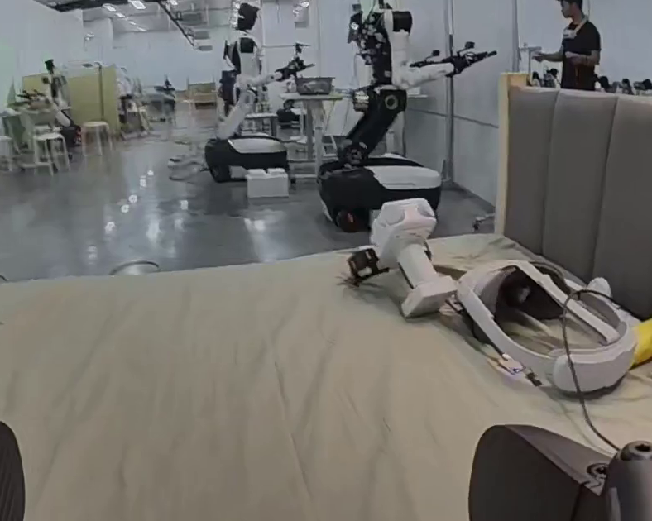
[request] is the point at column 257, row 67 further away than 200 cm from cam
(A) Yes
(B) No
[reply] A
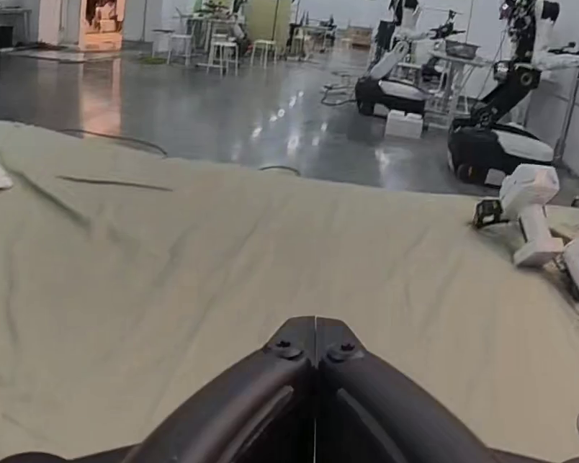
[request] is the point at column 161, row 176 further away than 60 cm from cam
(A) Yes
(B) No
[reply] A
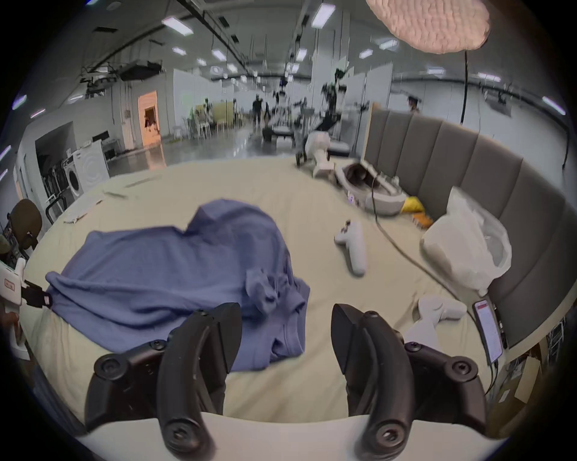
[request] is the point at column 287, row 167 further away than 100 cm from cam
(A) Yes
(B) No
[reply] B
